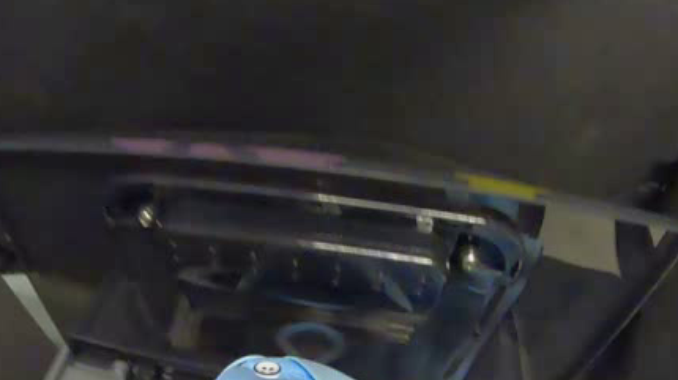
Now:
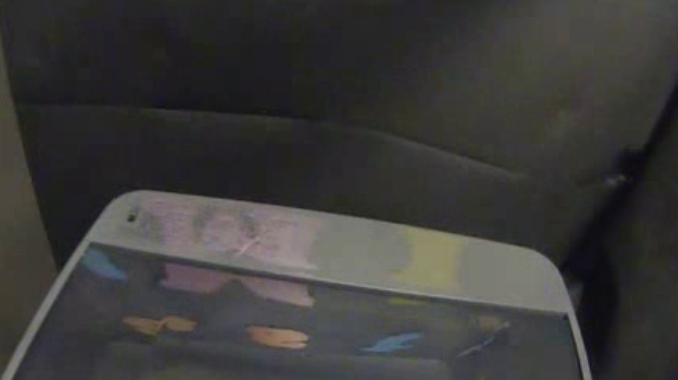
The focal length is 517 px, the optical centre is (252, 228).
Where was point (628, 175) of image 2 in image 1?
[661, 184]
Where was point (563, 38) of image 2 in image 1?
[591, 48]
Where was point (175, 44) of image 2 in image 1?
[174, 72]
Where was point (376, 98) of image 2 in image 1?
[387, 116]
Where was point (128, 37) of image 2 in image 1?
[126, 66]
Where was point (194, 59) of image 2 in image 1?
[195, 85]
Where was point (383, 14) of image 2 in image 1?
[389, 31]
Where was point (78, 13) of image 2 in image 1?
[71, 45]
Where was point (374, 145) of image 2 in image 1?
[389, 162]
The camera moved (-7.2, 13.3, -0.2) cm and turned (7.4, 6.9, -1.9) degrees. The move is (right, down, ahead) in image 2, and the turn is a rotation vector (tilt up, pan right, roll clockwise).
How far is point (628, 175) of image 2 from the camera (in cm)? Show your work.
Match in image 1: (661, 184)
Lens distortion: too large to triangulate
Depth by eye ≈ 72.9 cm
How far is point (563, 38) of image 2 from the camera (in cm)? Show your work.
Match in image 1: (591, 48)
Lens distortion: too large to triangulate
Depth by eye ≈ 59.3 cm
